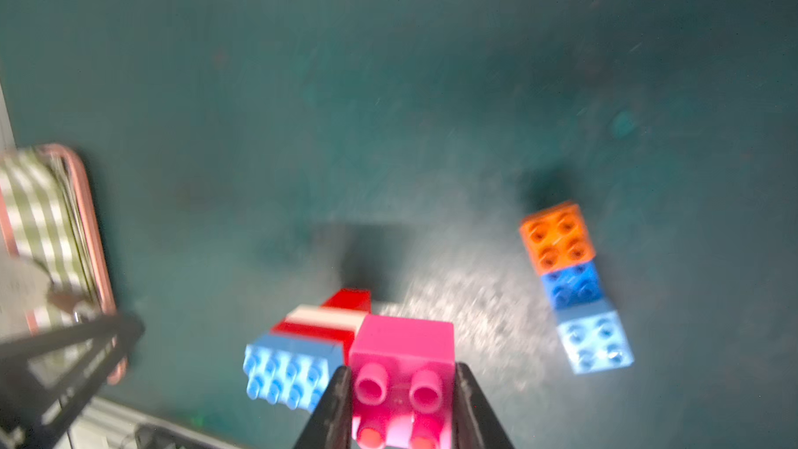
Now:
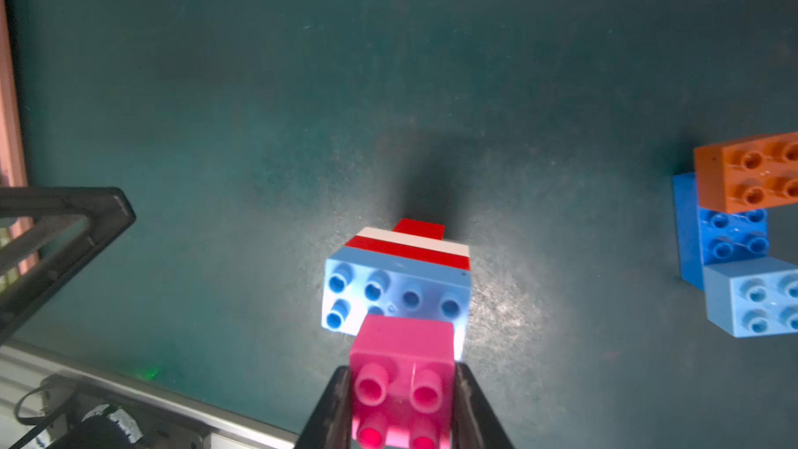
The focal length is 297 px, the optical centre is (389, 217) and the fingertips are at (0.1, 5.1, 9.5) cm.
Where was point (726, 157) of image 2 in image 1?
[526, 231]
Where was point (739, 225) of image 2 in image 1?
[569, 276]
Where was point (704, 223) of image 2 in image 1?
[543, 278]
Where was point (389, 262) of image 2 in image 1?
[293, 343]
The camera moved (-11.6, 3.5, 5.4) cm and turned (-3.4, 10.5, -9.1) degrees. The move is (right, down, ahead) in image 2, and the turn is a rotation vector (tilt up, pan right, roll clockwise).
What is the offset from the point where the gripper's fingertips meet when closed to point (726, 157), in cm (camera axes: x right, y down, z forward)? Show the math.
In image 1: (526, 231)
Lens distortion: small
Without the rotation = (526, 231) rotated by (3.4, -10.5, 9.1) degrees = (462, 229)
Parallax in x = 462 - 726 = -264 px
Pixels from centre = 462 - 389 = 73 px
Depth = (focal length * move right - pixels from centre * move ahead) / parallax = (297 * (-11.6) - 73 * 5.4) / (-264) = (-3445.2 - 394.2) / (-264) = -3839.4 / (-264) = 14.5 cm
Right of the camera = (x - centre x) * depth / focal length = (726 - 389) * 14.5 / 297 = 16.5 cm
Down from the camera = (y - centre y) * depth / focal length = (157 - 217) * 14.5 / 297 = -2.9 cm
From the fingertips = (right, down, depth) - fingertips = (16.5, -2.9, 14.5) - (0.1, 5.1, 9.5) = (16.4, -8.0, 5.0) cm
Between the fingers? no
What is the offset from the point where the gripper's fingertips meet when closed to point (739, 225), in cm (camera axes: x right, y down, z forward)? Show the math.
In image 1: (569, 276)
Lens distortion: small
Without the rotation = (569, 276) rotated by (3.4, -10.5, 9.1) degrees = (491, 275)
Parallax in x = 491 - 739 = -248 px
Pixels from centre = 491 - 389 = 102 px
Depth = (focal length * move right - pixels from centre * move ahead) / parallax = (297 * (-11.6) - 102 * 5.4) / (-248) = (-3445.2 - 550.8) / (-248) = -3996 / (-248) = 16.1 cm
Right of the camera = (x - centre x) * depth / focal length = (739 - 389) * 16.1 / 297 = 19.0 cm
Down from the camera = (y - centre y) * depth / focal length = (225 - 217) * 16.1 / 297 = 0.4 cm
From the fingertips = (right, down, depth) - fingertips = (19.0, 0.4, 16.1) - (0.1, 5.1, 9.5) = (18.9, -4.7, 6.6) cm
Between the fingers? no
